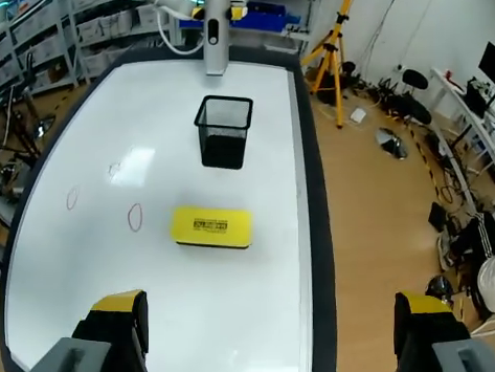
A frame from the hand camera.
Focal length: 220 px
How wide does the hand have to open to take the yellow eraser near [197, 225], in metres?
roughly 0.051 m

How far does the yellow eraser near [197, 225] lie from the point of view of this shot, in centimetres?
Looks like 28.5 cm.

